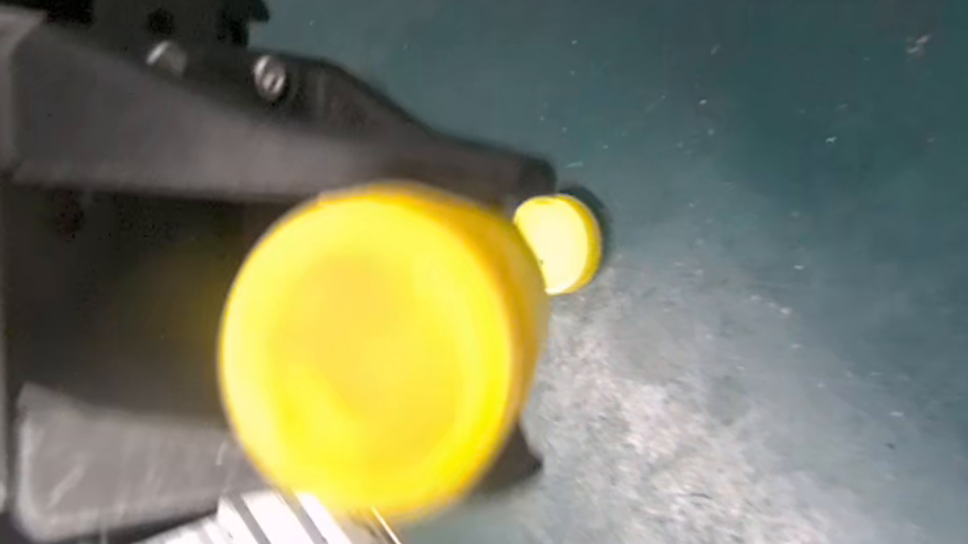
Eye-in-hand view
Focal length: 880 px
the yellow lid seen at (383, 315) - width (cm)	3
